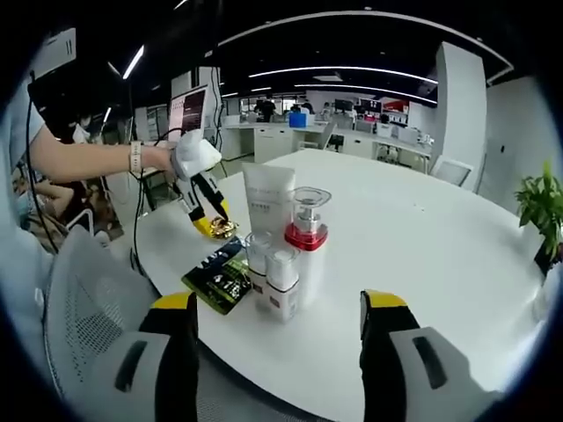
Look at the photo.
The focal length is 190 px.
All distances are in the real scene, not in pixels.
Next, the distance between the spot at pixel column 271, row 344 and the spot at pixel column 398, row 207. It's about 0.511m.
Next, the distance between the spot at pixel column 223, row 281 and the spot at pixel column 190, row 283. It's about 0.058m.
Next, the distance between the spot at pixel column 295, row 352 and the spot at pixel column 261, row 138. It's about 3.068m.
